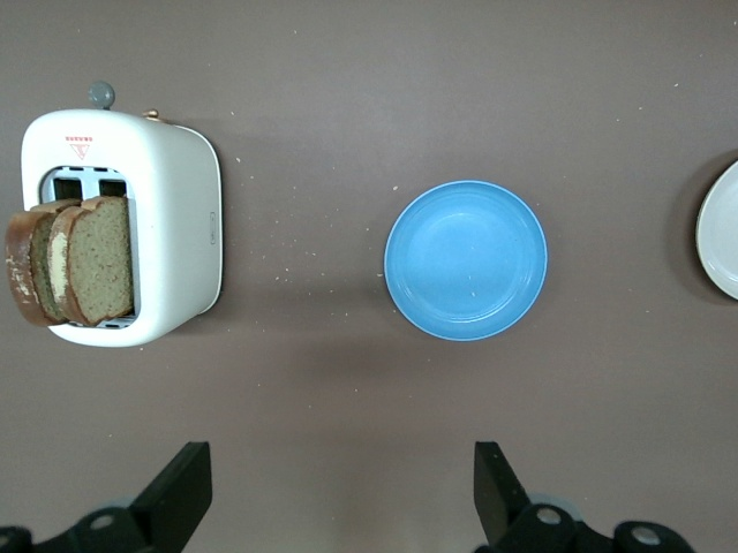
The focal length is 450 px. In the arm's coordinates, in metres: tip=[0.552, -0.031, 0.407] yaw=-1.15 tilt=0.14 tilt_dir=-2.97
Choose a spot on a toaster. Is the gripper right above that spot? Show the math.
Toaster: pixel (83, 154)
Where the gripper would land: (376, 256)
Offset right in the image ≈ -0.253 m
Offset up in the image ≈ 0.122 m
Image right, in the arm's axes = (cos(yaw), sin(yaw)) = (cos(-1.15), sin(-1.15)) = (0.408, -0.913)
Image up, in the arm's axes = (-sin(yaw), cos(yaw)) = (0.913, 0.408)
Move = offset right × image right + offset up × image up = -0.253 × (0.408, -0.913) + 0.122 × (0.913, 0.408) = (0.008, 0.281) m
Goal = tip + move = (0.552, -0.031) + (0.008, 0.281) = (0.560, 0.250) m
Length of the move = √(0.008² + 0.281²) = 0.281 m
Lined up (within 0.02 m)? 0.281 ≥ 0.02, so no
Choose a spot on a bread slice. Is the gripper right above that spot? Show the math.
Bread slice: pixel (90, 233)
Where the gripper would land: (376, 256)
Offset right in the image ≈ -0.231 m
Offset up in the image ≈ 0.057 m
Image right, in the arm's axes = (cos(yaw), sin(yaw)) = (cos(-1.15), sin(-1.15)) = (0.408, -0.913)
Image up, in the arm's axes = (-sin(yaw), cos(yaw)) = (0.913, 0.408)
Move = offset right × image right + offset up × image up = -0.231 × (0.408, -0.913) + 0.057 × (0.913, 0.408) = (-0.042, 0.234) m
Goal = tip + move = (0.552, -0.031) + (-0.042, 0.234) = (0.510, 0.203) m
Length of the move = √((-0.042)² + 0.234²) = 0.238 m
Lined up (within 0.02 m)? 0.238 ≥ 0.02, so no
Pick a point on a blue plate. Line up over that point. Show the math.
Blue plate: pixel (465, 254)
Where the gripper would land: (376, 256)
Offset right in the image ≈ 0.111 m
Offset up in the image ≈ 0.003 m
Image right, in the arm's axes = (cos(yaw), sin(yaw)) = (cos(-1.15), sin(-1.15)) = (0.408, -0.913)
Image up, in the arm's axes = (-sin(yaw), cos(yaw)) = (0.913, 0.408)
Move = offset right × image right + offset up × image up = 0.111 × (0.408, -0.913) + 0.003 × (0.913, 0.408) = (0.048, -0.100) m
Goal = tip + move = (0.552, -0.031) + (0.048, -0.100) = (0.600, -0.131) m
Length of the move = √(0.048² + (-0.100)²) = 0.111 m
Lined up before moving (within 0.02 m)? 0.111 ≥ 0.02, so no
